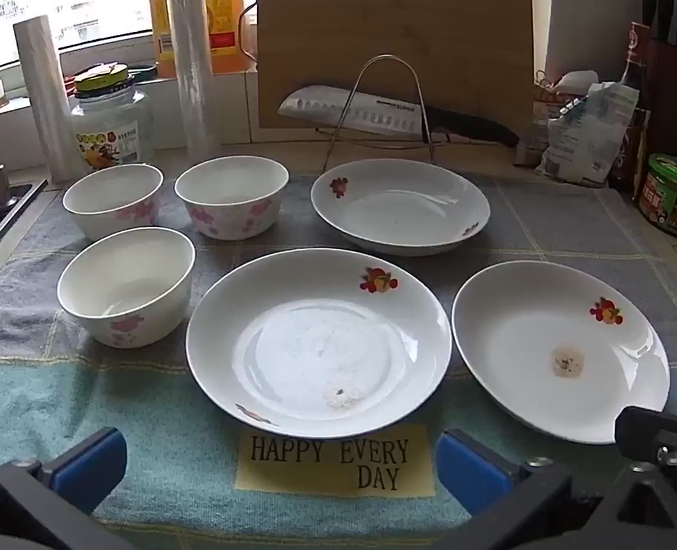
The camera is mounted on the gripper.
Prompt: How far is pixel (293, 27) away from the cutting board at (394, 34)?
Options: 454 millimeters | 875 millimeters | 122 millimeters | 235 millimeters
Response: 122 millimeters

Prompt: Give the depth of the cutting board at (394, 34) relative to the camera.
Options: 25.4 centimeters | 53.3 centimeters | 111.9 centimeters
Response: 53.3 centimeters

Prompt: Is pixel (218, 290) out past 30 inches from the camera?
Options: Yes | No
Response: No

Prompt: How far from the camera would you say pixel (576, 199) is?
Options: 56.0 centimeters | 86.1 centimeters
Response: 56.0 centimeters

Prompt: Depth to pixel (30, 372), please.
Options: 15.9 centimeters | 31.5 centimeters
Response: 31.5 centimeters

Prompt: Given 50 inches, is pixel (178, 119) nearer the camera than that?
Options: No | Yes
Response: Yes

